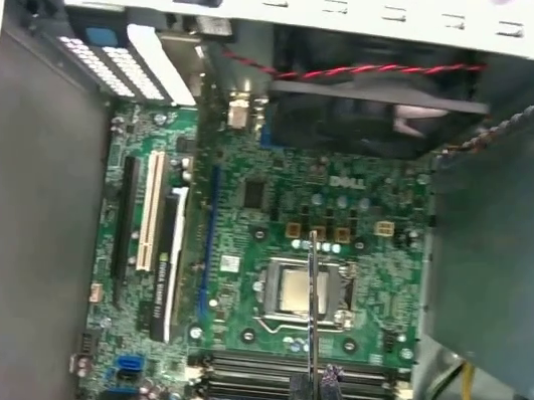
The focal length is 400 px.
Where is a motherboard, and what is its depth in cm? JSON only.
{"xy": [196, 331], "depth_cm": 29.3}
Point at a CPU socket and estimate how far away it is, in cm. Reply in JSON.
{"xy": [286, 304], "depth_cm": 29.1}
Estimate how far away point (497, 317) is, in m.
0.209
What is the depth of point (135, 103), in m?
0.299
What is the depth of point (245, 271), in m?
0.297
